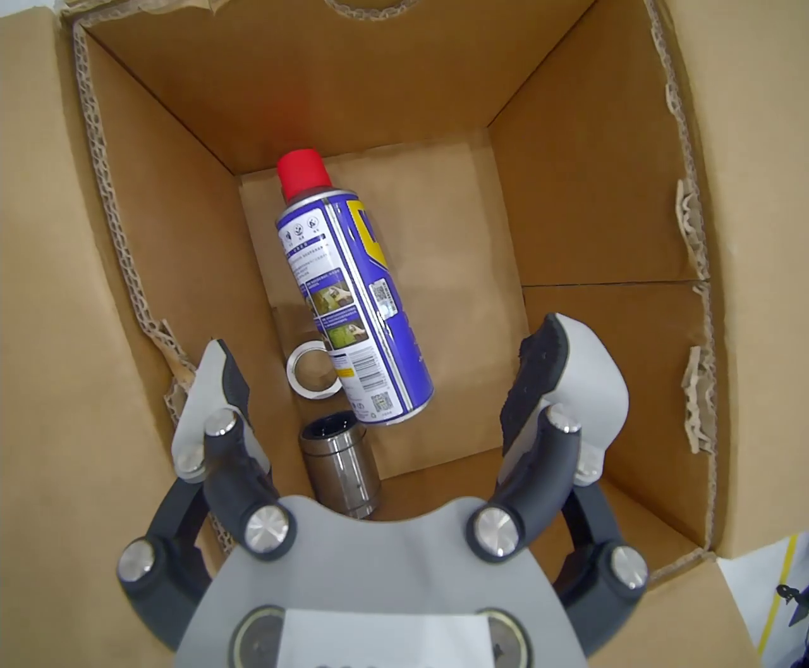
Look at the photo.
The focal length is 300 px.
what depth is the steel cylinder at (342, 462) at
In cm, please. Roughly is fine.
The depth is 22 cm.

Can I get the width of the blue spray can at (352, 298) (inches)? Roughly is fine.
About 2 in, judging by the image.

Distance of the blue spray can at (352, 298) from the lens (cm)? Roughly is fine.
It's roughly 19 cm from the lens.

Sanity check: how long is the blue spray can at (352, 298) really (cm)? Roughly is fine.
That's around 19 cm.

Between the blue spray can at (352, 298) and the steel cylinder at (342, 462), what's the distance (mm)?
Just about 119 mm.

